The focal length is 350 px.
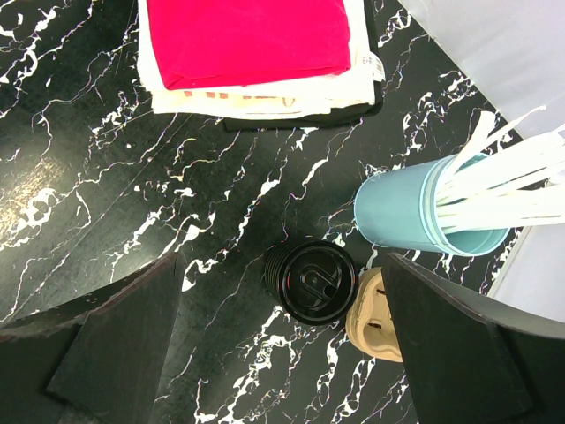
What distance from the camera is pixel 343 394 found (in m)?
0.467

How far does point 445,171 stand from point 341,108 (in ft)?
0.522

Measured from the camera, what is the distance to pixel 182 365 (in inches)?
15.91

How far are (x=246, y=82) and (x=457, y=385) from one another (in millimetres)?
374

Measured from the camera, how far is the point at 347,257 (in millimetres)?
371

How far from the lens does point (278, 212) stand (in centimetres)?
44.4

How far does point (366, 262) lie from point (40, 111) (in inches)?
16.98

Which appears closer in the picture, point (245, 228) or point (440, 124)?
point (245, 228)

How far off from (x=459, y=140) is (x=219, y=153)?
373 millimetres

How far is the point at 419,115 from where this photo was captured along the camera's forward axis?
51.5 centimetres

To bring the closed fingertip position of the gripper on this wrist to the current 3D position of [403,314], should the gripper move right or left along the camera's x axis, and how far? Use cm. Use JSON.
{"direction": "right", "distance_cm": 4.4}

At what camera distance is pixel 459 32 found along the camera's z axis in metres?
0.495

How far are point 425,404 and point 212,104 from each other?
381 millimetres

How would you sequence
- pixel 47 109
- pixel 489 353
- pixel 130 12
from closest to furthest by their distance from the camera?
1. pixel 489 353
2. pixel 47 109
3. pixel 130 12

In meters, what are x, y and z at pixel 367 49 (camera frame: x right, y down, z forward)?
(0.106, -0.215, 0.444)

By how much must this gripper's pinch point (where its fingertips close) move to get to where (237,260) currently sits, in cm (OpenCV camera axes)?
(-5.7, 3.5, 27.8)

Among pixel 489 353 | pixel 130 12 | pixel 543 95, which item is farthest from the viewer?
pixel 543 95

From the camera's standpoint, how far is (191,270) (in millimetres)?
410

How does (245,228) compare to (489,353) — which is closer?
(489,353)

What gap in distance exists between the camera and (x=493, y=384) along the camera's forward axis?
0.234 feet

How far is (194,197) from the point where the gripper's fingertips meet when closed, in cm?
28.8

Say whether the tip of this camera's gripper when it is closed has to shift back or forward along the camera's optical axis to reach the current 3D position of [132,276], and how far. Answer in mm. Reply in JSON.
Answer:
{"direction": "back", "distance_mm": 33}

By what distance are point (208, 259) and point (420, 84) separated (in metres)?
0.400

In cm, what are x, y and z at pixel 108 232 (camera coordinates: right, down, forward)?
(-19.8, 1.9, 38.4)

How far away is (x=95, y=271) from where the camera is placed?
37.9cm

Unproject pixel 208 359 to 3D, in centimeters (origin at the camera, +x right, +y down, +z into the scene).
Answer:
(-9.3, 17.2, 41.4)
